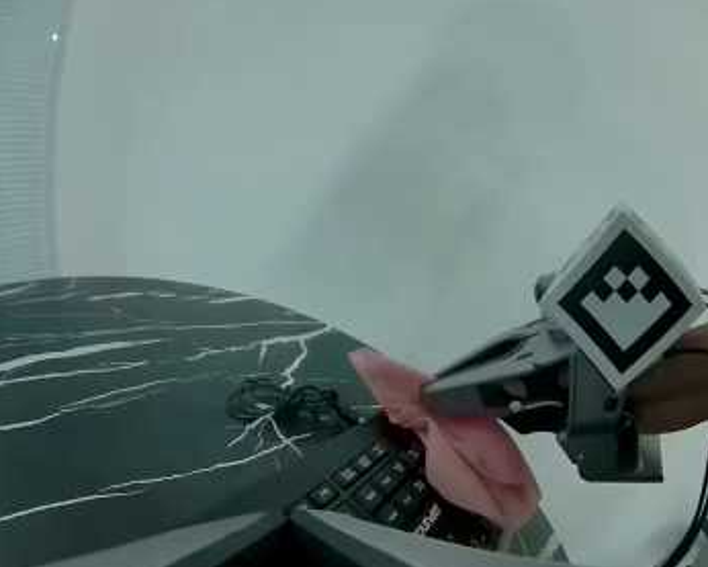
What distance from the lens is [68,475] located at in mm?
116

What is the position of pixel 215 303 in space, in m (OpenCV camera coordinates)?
(-0.202, 0.025, 0.425)

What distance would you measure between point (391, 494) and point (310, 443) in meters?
0.080

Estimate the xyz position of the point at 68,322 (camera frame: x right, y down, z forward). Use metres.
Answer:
(-0.328, 0.030, 0.265)

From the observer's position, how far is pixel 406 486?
0.186 metres

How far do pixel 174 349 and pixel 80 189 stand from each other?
3.137ft

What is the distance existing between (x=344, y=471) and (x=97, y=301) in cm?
38.7

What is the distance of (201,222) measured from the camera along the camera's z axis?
82.4cm

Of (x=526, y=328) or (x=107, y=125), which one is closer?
(x=526, y=328)

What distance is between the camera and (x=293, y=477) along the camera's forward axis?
161 millimetres

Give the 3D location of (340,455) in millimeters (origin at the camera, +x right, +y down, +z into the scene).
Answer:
(-6, 119, 193)

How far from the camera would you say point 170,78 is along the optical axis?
2.578 feet

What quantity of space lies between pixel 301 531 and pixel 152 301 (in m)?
0.399

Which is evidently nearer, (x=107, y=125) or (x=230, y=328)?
(x=230, y=328)

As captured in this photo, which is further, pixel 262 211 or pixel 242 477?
pixel 262 211

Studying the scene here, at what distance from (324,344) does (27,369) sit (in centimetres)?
33.7

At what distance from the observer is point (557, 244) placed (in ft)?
1.812

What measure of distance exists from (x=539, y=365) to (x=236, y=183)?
2.580 feet

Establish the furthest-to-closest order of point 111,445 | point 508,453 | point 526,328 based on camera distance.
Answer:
1. point 526,328
2. point 508,453
3. point 111,445

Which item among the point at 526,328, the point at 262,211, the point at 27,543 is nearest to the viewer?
the point at 27,543

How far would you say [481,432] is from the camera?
0.212m

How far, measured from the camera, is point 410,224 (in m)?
0.643

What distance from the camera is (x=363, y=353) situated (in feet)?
0.888
